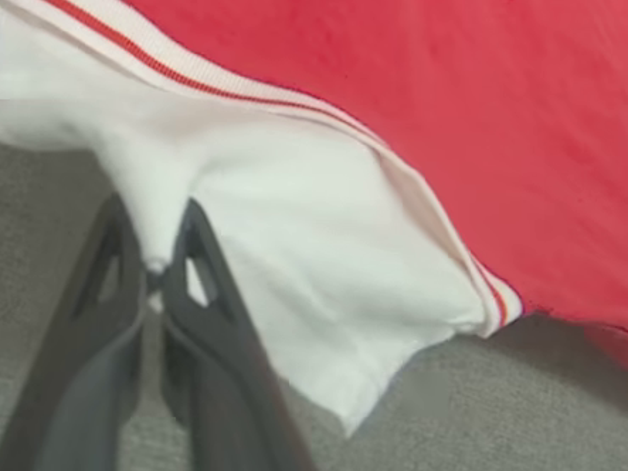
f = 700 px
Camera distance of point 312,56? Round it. 0.22 meters
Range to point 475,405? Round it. 0.26 meters
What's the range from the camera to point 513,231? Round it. 0.28 meters
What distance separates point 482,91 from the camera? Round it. 0.29 meters
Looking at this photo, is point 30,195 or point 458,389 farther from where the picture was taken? point 458,389
